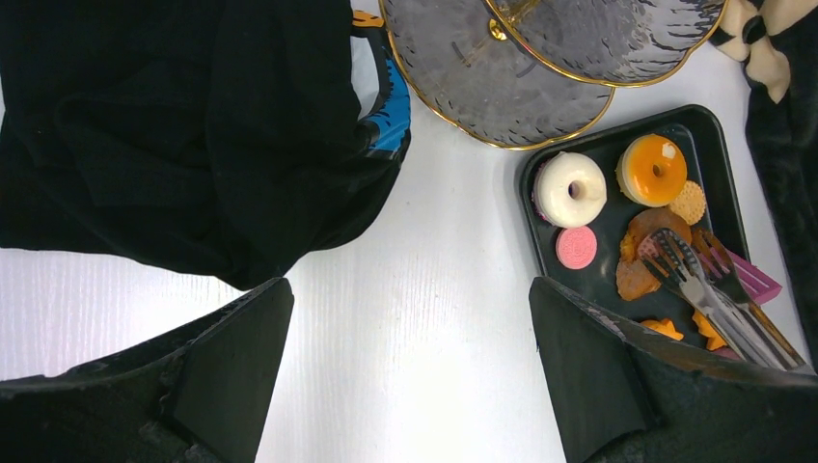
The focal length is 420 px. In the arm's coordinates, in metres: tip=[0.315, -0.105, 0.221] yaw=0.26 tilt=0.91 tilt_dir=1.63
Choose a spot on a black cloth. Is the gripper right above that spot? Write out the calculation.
Black cloth: at (185, 166)
Going straight down, the gripper lands at: (351, 257)
Gap right in the image: about -0.115 m
Gap up in the image: about 0.065 m
Image right, in the arm's axes = (cos(yaw), sin(yaw)) = (cos(0.26), sin(0.26)) = (0.966, 0.257)
Image up, in the arm's axes = (-sin(yaw), cos(yaw)) = (-0.257, 0.966)
Move = gap right * image right + gap up * image up = -0.115 * (0.966, 0.257) + 0.065 * (-0.257, 0.966) = (-0.128, 0.033) m
Target = tip + move = (0.315, -0.105) + (-0.128, 0.033) = (0.187, -0.072) m
Distance to move = sqrt((-0.128)^2 + 0.033^2) = 0.132 m
Lined up (within 0.02 m)? 0.132 >= 0.02, so no
